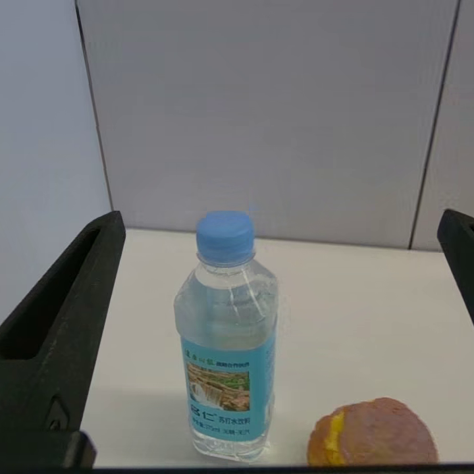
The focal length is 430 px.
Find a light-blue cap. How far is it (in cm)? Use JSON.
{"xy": [224, 228], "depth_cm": 22.9}
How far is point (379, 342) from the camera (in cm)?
39.6
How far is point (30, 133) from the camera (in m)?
0.412
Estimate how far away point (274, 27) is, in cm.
44.6
